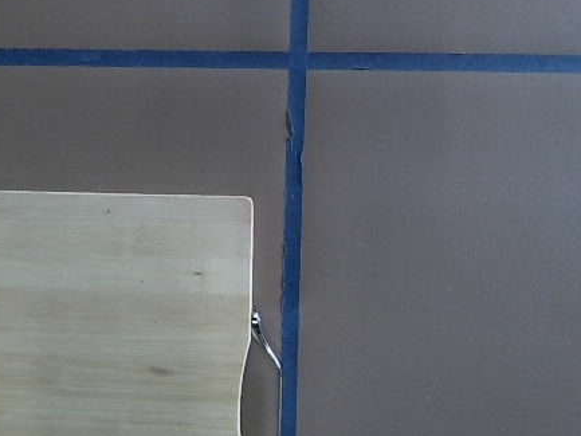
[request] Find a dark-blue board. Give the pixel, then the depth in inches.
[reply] not found
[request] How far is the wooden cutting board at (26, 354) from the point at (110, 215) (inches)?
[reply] 3.6
